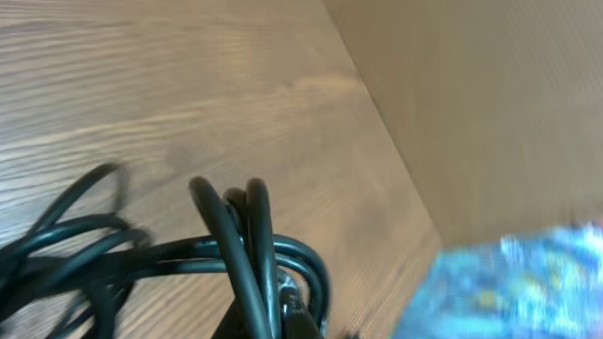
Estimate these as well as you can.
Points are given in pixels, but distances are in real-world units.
[request] distance the point at (133, 166) and the point at (490, 337)
[reply] roughly 83.6 centimetres
[request] What is the direct line distance between the point at (377, 46) and the point at (598, 258)?
[reply] roughly 55.8 centimetres
[request] does the point at (595, 215) sit closer to the lens than the point at (490, 337) does
[reply] yes
[request] I want to know how far the point at (598, 258) is from the camera.
[reply] roughly 70.2 centimetres
[request] Which is closer to the camera if you compare the point at (451, 246) and the point at (597, 94)?
[reply] the point at (597, 94)
[request] Between the point at (133, 166) and the point at (377, 46), what's closest to the camera?
[reply] the point at (133, 166)
